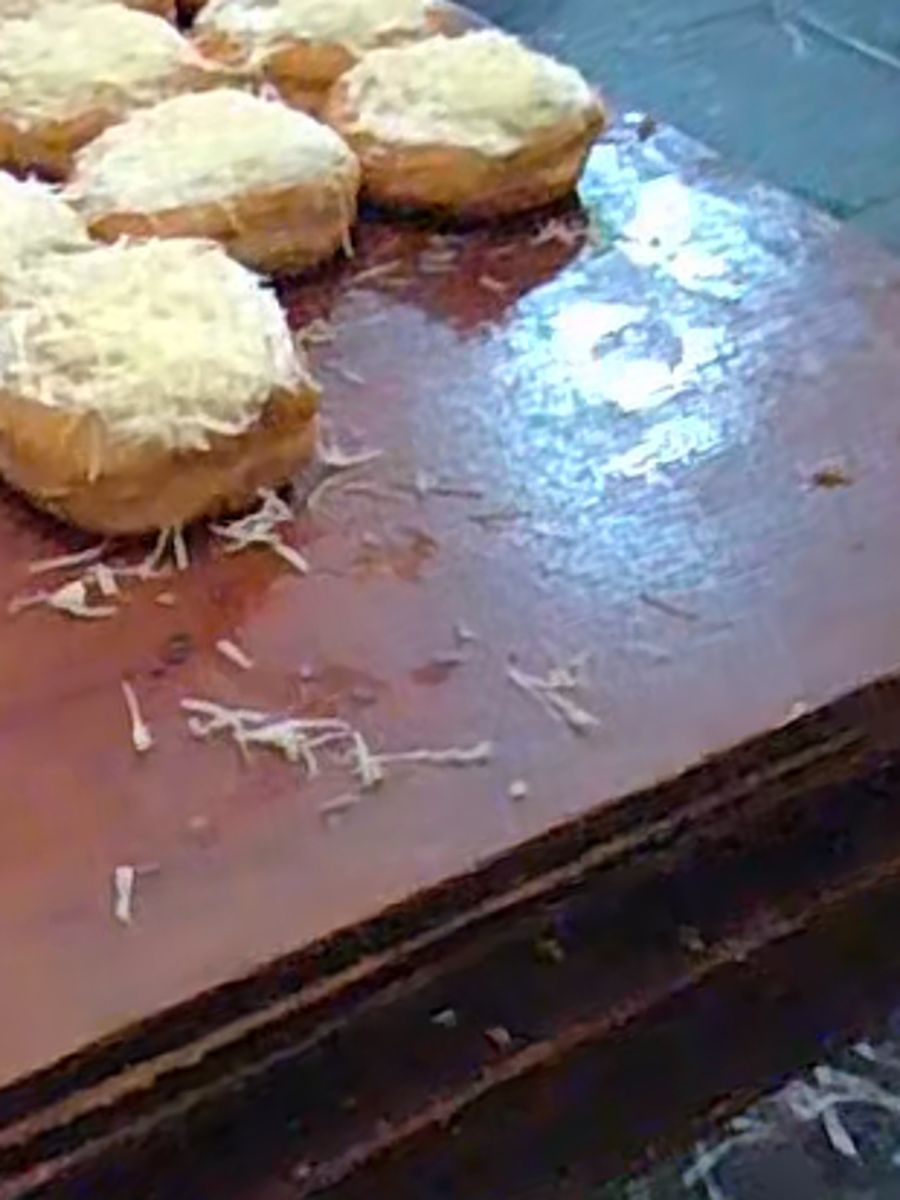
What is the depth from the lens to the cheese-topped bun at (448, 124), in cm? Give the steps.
Edges: (326, 119), (606, 119)
Real size across the line of sight ≈ 9.6 cm
Size in the image = 606 − 326 = 280 px
Focal length ≈ 1730 px
Depth = focal length × real size / size in the image = 1730 × 9.6 / 280 = 59.3 cm
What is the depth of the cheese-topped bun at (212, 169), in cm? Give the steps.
Edges: (75, 154), (355, 218)
Real size across the line of sight ≈ 9.0 cm
Size in the image = √((355 − 75)² + (218 − 154)²) = 287 px
Depth = focal length × real size / size in the image = 1730 × 9.0 / 287 = 54.3 cm
